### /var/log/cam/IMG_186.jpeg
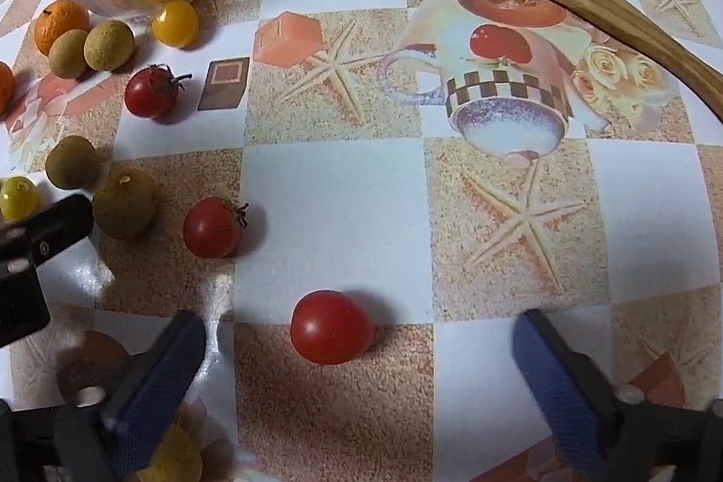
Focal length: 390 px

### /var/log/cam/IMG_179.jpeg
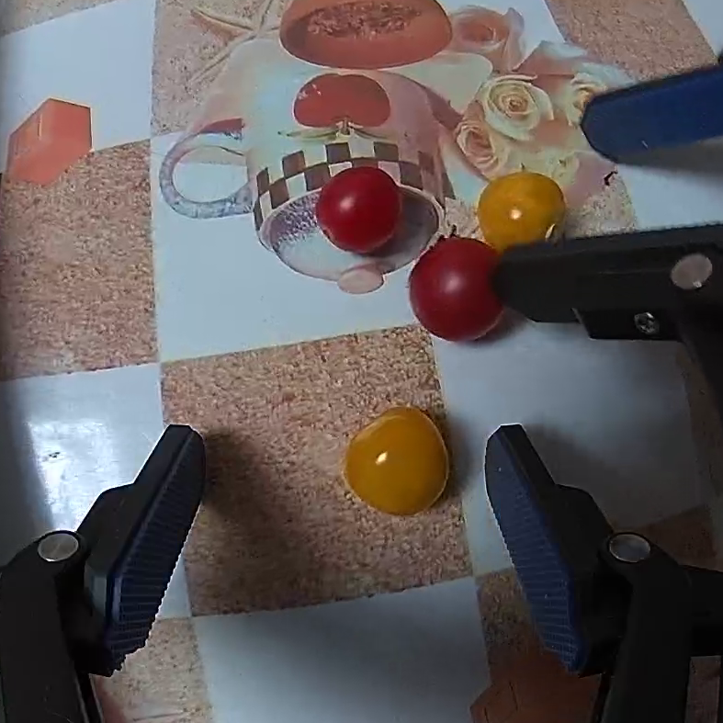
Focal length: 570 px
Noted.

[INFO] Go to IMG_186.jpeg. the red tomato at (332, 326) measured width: 2.4 centimetres
